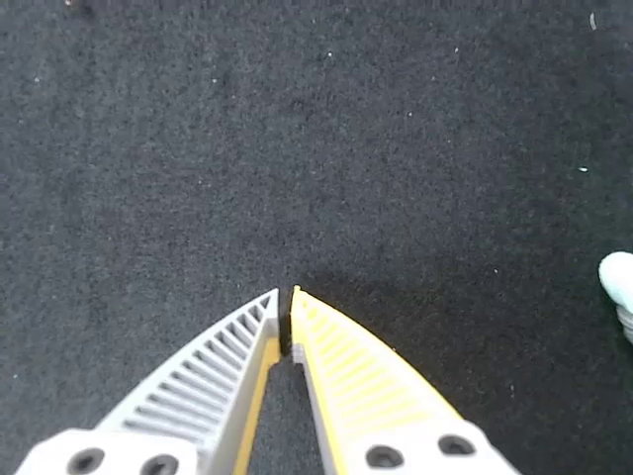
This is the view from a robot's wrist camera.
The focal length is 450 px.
How far away does the spot at pixel x=61, y=238 sit from the point where this was shot? I need it in m. Digits only.
0.159
What's the range from the camera to the spot at pixel x=384, y=407? I need it in m. Digits only.
0.085
What is the Euclidean distance between the spot at pixel x=34, y=23 and the spot at pixel x=407, y=348? I need it in m. Digits only.
0.178
Can you tell how far the spot at pixel x=438, y=351 is from the camera? I need it in m. Digits only.
0.150
What is the depth value of the spot at pixel x=307, y=266? I need it in m. Digits only.
0.153
how far apart the spot at pixel x=553, y=72 and the spot at pixel x=61, y=238
I need it in m. Digits only.
0.179
What distance separates the spot at pixel x=34, y=23 from the camera? I need it in m. Digits only.
0.166
